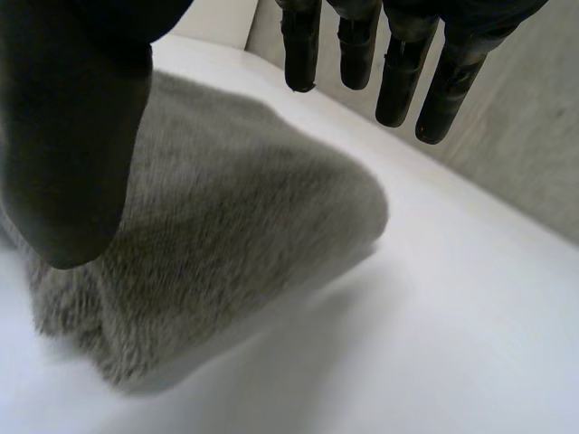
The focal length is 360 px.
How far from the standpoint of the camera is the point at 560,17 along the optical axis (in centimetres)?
49.8

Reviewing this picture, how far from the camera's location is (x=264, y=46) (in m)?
0.856

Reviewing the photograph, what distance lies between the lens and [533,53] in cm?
52.4

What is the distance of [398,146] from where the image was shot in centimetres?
64.3

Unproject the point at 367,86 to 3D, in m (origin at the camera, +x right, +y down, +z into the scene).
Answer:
(0.161, -0.253, 0.704)

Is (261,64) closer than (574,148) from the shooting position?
No

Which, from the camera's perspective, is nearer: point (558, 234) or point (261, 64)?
point (558, 234)

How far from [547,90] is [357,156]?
11.44 inches

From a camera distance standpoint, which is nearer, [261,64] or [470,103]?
[470,103]

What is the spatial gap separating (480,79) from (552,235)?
0.269m

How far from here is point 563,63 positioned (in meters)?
0.504

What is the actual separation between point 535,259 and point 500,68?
0.985 feet

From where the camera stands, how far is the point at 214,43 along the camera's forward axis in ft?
2.672

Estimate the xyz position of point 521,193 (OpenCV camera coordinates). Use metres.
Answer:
(0.375, -0.032, 0.563)

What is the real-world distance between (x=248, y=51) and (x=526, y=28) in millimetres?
577

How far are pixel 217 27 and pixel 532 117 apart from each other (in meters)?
0.653

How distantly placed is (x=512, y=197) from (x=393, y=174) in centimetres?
20.4

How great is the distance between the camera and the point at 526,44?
528mm

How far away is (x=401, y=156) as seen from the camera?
0.610m

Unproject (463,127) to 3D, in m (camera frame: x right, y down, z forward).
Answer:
(0.301, -0.148, 0.602)

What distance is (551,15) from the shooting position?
0.504m
